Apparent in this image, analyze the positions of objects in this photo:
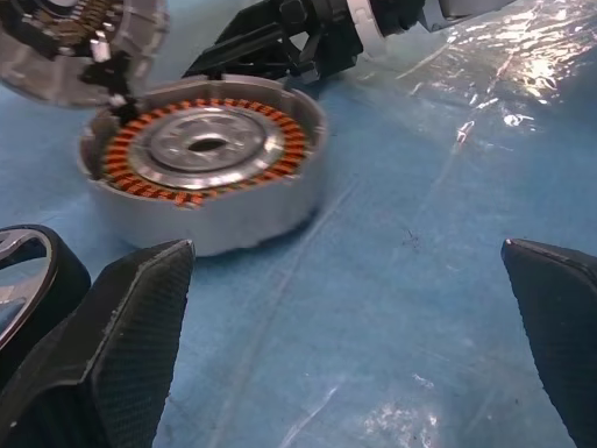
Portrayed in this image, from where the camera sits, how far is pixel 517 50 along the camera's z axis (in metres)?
0.306

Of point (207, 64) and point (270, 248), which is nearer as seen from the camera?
point (270, 248)

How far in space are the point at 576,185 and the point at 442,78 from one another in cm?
11.5

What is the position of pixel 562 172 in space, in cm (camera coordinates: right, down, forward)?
(11.8, -2.3, 20.3)

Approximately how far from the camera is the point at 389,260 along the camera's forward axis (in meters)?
0.166

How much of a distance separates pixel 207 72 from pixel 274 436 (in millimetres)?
198

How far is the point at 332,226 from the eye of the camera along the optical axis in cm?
18.1

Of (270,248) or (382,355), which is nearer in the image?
(382,355)

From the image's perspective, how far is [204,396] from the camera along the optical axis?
128 millimetres

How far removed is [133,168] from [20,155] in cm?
10.0

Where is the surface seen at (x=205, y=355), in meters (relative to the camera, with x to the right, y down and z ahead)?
(-0.028, 0.040, 0.138)

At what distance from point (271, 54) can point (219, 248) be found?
0.440 ft

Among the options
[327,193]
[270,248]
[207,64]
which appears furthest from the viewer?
[207,64]

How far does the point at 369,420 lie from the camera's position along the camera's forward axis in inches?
4.78

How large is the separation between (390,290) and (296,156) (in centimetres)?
6.0

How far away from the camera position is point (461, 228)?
6.99 inches

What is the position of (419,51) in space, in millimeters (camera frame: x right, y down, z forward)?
(82, -116, 310)

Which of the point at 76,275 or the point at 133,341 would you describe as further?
the point at 76,275

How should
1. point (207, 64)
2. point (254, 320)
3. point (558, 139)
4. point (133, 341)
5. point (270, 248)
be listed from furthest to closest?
point (207, 64) → point (558, 139) → point (270, 248) → point (254, 320) → point (133, 341)

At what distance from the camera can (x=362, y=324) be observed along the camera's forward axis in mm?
145

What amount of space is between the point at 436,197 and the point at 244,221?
0.280 ft

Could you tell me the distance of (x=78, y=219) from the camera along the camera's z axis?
189 millimetres

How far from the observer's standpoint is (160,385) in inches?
3.26
